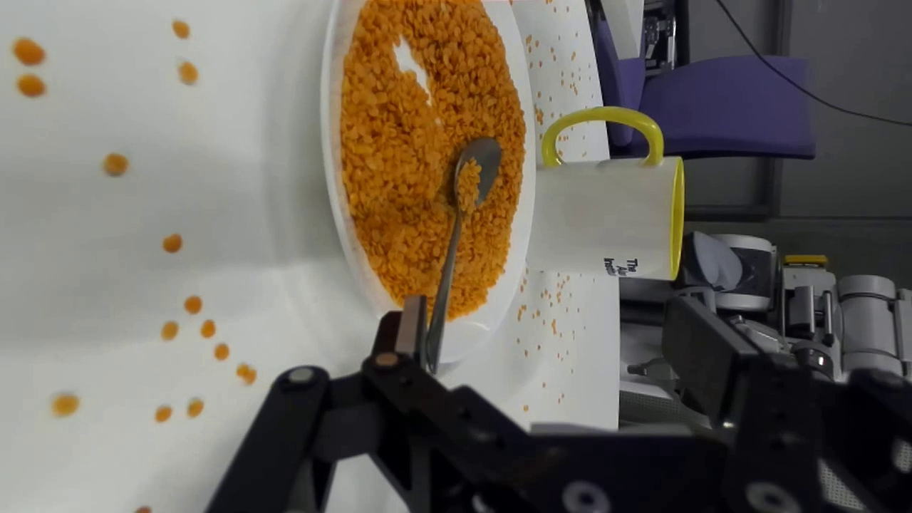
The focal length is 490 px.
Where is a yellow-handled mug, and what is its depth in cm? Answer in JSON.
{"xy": [609, 204], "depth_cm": 30.2}
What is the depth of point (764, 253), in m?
1.642
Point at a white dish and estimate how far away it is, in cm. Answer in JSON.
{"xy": [470, 330], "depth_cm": 23.6}
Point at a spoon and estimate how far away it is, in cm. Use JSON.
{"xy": [482, 148], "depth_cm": 23.6}
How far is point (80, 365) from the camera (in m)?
0.102
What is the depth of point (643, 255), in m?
0.299
